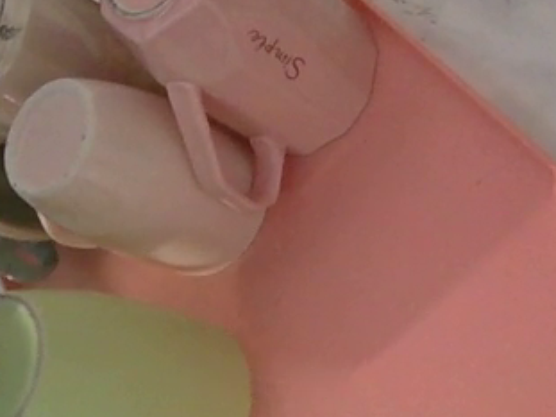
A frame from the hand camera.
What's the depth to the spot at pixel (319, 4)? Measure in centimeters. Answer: 31.1 cm
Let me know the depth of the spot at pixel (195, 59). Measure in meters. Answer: 0.285 m
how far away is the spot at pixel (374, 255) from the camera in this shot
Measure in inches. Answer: 12.7 in
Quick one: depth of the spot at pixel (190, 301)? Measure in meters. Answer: 0.377 m
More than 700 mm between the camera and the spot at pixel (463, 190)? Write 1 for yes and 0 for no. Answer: 0
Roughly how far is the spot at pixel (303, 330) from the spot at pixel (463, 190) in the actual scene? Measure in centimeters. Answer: 10.0 cm
